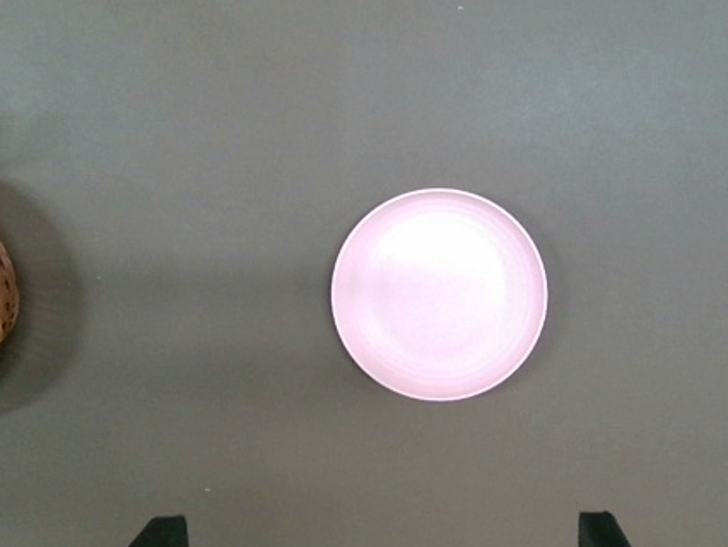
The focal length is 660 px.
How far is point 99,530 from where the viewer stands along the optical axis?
2.323 feet

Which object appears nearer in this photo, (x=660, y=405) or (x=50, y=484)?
(x=660, y=405)

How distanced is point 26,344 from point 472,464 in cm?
45.9

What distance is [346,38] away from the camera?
1.973 ft

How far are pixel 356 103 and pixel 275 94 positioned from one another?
0.074m

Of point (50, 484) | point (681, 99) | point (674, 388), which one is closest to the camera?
point (681, 99)

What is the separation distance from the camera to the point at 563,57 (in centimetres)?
57.7

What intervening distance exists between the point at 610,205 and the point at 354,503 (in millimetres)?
384

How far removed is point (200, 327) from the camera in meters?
0.660

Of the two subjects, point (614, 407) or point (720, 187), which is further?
point (614, 407)

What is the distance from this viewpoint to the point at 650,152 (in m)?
0.577

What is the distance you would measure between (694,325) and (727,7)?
0.286 m

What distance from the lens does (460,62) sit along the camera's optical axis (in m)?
0.590

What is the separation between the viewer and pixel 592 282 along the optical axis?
0.601 m

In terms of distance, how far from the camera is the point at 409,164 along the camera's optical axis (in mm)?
609

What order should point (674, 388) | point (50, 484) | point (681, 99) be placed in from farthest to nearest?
point (50, 484), point (674, 388), point (681, 99)

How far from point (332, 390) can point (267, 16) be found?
35.3 centimetres

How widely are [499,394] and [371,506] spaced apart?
0.573 ft

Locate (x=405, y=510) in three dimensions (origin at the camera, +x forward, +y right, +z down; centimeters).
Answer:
(66.0, 4.3, 23.8)

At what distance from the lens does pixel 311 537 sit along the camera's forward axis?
67.8 centimetres

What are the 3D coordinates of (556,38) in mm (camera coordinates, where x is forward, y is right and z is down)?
(576, 171, -209)

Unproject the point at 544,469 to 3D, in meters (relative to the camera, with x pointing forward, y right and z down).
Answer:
(0.634, 0.178, 0.193)
